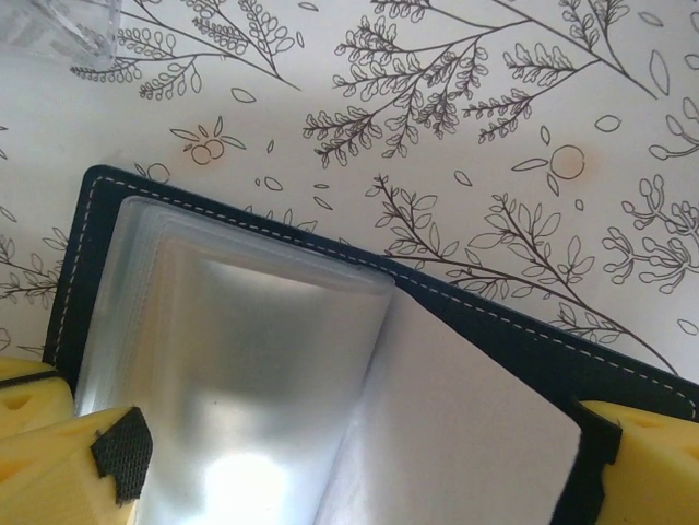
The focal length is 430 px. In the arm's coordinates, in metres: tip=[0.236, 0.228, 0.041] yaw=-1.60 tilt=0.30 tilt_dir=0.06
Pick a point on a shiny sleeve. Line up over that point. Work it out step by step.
Shiny sleeve: pixel (251, 372)
Where the gripper would land: (358, 392)
Error right in the image ≈ -0.025 m
Error up in the image ≈ 0.009 m
Image right, in the arm's axes = (cos(yaw), sin(yaw)) = (cos(-1.60), sin(-1.60)) = (-0.029, -1.000)
Image up, in the arm's axes = (-sin(yaw), cos(yaw)) = (1.000, -0.029)
Move = error right · image right + error up · image up = -0.025 · (-0.029, -1.000) + 0.009 · (1.000, -0.029) = (0.010, 0.025) m
Goal = tip + move = (0.236, 0.228) + (0.010, 0.025) = (0.246, 0.253) m
Length of the move = √(0.010² + 0.025²) = 0.027 m
Lined up before the move (within 0.02 m)? 0.027 ≥ 0.02, so no
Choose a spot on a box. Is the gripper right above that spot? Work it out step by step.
Box: pixel (54, 28)
Where the gripper would land: (358, 392)
Error right in the image ≈ -0.077 m
Error up in the image ≈ 0.094 m
Image right, in the arm's axes = (cos(yaw), sin(yaw)) = (cos(-1.60), sin(-1.60)) = (-0.029, -1.000)
Image up, in the arm's axes = (-sin(yaw), cos(yaw)) = (1.000, -0.029)
Move = error right · image right + error up · image up = -0.077 · (-0.029, -1.000) + 0.094 · (1.000, -0.029) = (0.096, 0.074) m
Goal = tip + move = (0.236, 0.228) + (0.096, 0.074) = (0.332, 0.302) m
Length of the move = √(0.096² + 0.074²) = 0.121 m
Lined up (within 0.02 m)? 0.121 ≥ 0.02, so no
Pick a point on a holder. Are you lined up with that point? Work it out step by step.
Holder: pixel (98, 219)
Where the gripper would land: (358, 392)
Error right in the image ≈ -0.068 m
Error up in the image ≈ 0.045 m
Image right, in the arm's axes = (cos(yaw), sin(yaw)) = (cos(-1.60), sin(-1.60)) = (-0.029, -1.000)
Image up, in the arm's axes = (-sin(yaw), cos(yaw)) = (1.000, -0.029)
Move = error right · image right + error up · image up = -0.068 · (-0.029, -1.000) + 0.045 · (1.000, -0.029) = (0.047, 0.067) m
Goal = tip + move = (0.236, 0.228) + (0.047, 0.067) = (0.283, 0.295) m
Length of the move = √(0.047² + 0.067²) = 0.082 m
Lined up (within 0.02 m)? 0.082 ≥ 0.02, so no
